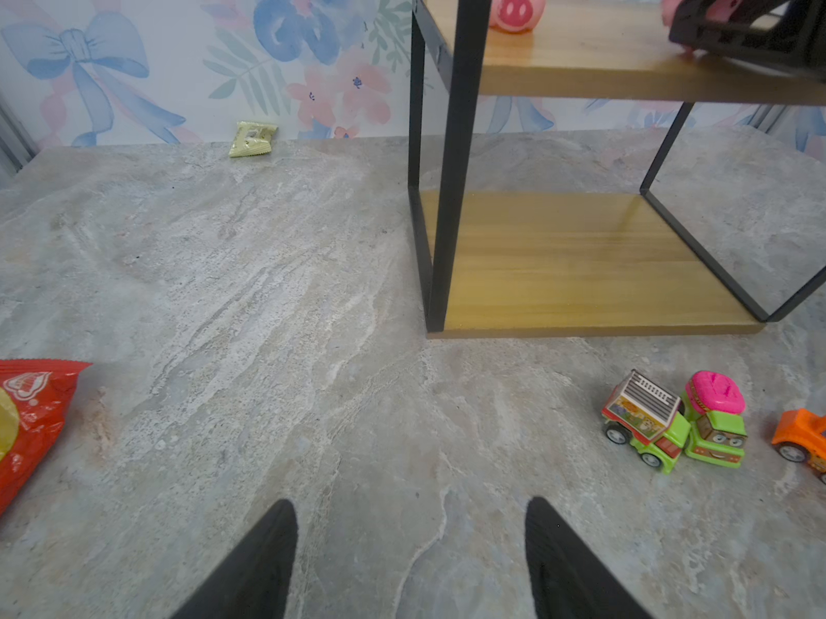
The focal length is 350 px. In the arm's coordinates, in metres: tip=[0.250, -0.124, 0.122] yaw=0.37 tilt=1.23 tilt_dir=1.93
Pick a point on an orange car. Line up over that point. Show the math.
Orange car: at (812, 439)
Spot straight below the gripper: (398, 590)
Gap right in the image ≈ 0.258 m
Gap up in the image ≈ 0.068 m
Image right, in the arm's axes = (cos(yaw), sin(yaw)) = (cos(0.37), sin(0.37)) = (0.932, 0.362)
Image up, in the arm's axes = (-sin(yaw), cos(yaw)) = (-0.362, 0.932)
Move = gap right · image right + gap up · image up = 0.258 · (0.932, 0.362) + 0.068 · (-0.362, 0.932) = (0.216, 0.157) m
Goal = tip + move = (0.250, -0.124) + (0.216, 0.157) = (0.466, 0.033) m
Distance to move = √(0.216² + 0.157²) = 0.267 m
Lined up before the move (within 0.02 m)? 0.267 ≥ 0.02, so no
